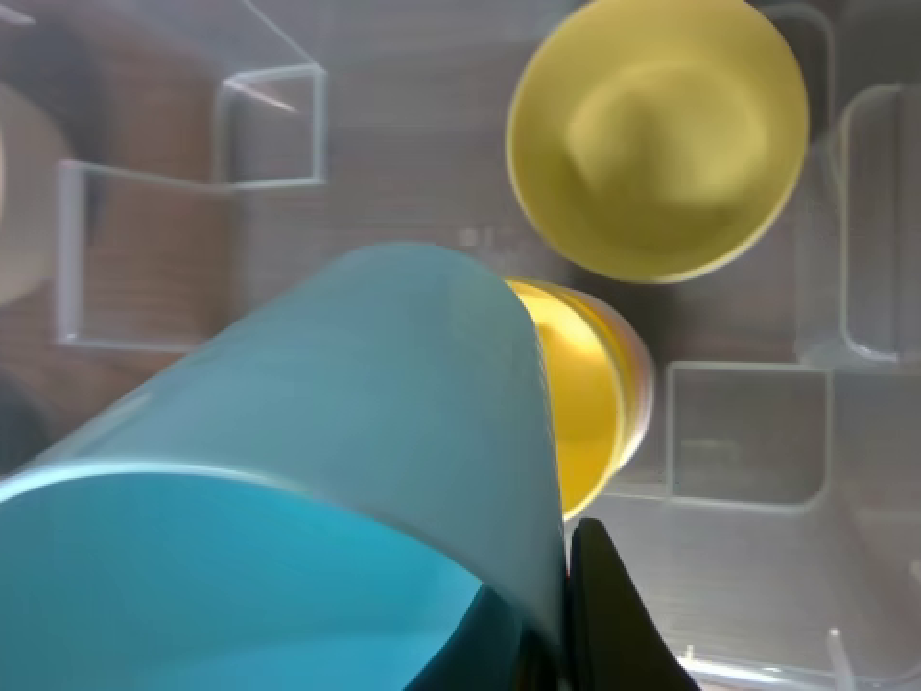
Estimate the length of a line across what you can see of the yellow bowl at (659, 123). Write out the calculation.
True size ≈ 11.6 cm
Edge pixels: (507, 141), (804, 141)
Size in pixels = 804 − 507 = 297 px
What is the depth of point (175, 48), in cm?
39.7
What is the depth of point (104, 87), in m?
0.413
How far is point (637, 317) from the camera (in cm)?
31.7
